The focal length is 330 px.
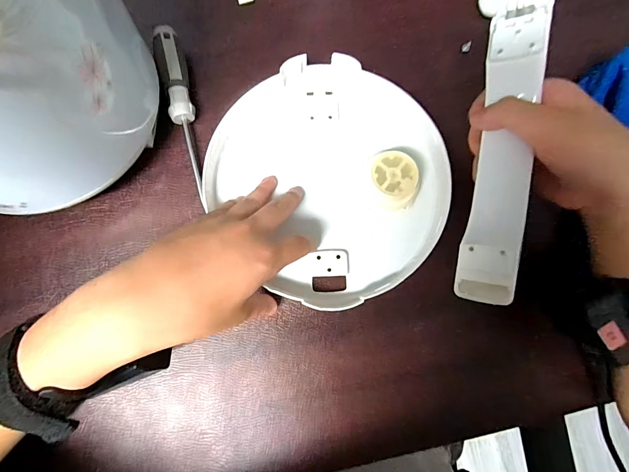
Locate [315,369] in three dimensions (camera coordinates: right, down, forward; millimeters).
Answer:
(0, 115, 282)

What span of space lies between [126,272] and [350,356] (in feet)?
0.63

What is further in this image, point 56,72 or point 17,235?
point 17,235

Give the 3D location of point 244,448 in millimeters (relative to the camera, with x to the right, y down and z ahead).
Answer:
(-58, 176, 267)

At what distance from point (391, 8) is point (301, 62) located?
0.12m

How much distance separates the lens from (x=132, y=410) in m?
0.27

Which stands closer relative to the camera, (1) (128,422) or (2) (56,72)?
(2) (56,72)

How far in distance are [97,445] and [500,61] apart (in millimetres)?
416

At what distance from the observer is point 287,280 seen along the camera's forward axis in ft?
0.94

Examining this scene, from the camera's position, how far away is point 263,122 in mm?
299

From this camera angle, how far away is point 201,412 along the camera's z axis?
27.0 cm

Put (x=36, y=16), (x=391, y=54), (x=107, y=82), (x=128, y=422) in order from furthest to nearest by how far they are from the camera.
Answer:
(x=391, y=54), (x=128, y=422), (x=107, y=82), (x=36, y=16)

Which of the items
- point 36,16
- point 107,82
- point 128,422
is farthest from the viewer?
point 128,422

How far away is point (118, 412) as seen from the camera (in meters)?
0.26

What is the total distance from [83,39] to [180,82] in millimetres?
119

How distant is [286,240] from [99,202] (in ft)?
0.61

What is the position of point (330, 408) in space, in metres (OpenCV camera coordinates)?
(0.012, 0.145, 0.276)

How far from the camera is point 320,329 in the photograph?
0.29 m

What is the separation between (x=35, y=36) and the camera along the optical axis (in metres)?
0.15

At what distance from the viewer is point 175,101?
292mm

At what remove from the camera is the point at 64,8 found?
0.16 metres

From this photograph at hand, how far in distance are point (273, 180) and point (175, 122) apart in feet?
0.35
